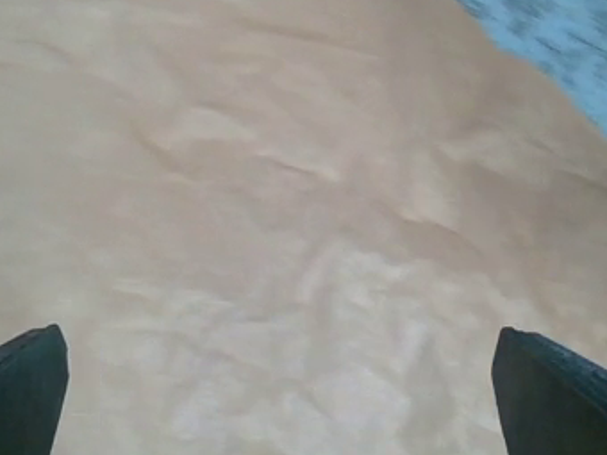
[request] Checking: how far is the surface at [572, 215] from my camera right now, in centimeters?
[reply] It's about 51.1 centimeters away.
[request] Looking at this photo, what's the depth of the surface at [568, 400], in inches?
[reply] It's roughly 4.3 inches from the lens.
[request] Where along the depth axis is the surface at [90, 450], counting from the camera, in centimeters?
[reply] About 34.6 centimeters.
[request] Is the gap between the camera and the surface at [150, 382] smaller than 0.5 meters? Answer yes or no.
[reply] yes
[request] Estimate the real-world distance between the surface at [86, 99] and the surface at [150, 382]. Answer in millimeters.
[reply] I'd say 153 millimeters.
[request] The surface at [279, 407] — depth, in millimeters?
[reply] About 389 millimeters from the camera.
